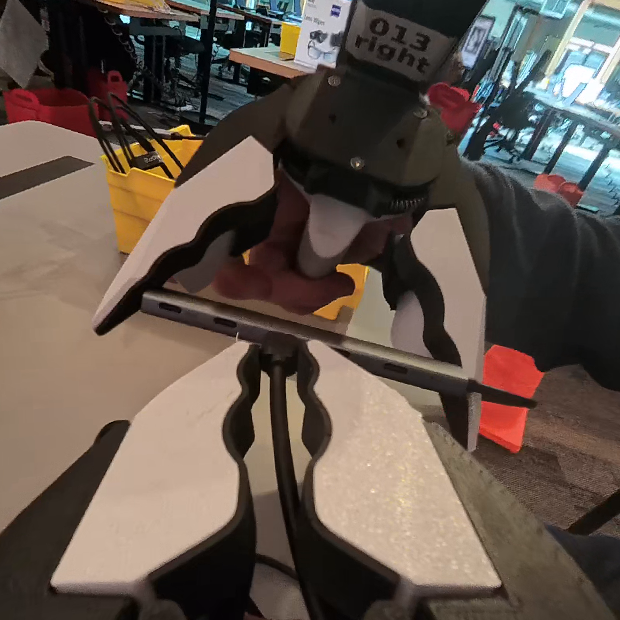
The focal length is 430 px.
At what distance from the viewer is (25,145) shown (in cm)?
70.4

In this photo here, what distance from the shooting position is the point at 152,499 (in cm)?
6.9

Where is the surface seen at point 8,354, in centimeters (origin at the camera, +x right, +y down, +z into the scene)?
(-24.5, 3.7, 33.0)

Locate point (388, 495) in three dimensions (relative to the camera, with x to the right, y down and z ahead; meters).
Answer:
(0.014, 0.033, 0.073)

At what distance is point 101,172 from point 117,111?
0.747ft

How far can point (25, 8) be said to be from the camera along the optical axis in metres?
2.959

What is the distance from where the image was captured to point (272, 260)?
0.759 feet

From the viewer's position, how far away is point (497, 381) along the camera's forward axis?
1.447 meters

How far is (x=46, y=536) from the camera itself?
0.061 metres

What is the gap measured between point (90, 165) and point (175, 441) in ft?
2.452

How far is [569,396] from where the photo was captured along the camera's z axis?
1.849 metres

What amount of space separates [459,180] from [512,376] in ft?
4.529

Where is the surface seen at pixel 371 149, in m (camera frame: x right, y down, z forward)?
(0.025, -0.065, 0.198)

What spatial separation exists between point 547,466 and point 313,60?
1728 mm

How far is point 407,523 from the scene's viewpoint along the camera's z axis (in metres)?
0.068

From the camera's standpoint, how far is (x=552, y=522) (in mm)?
1237
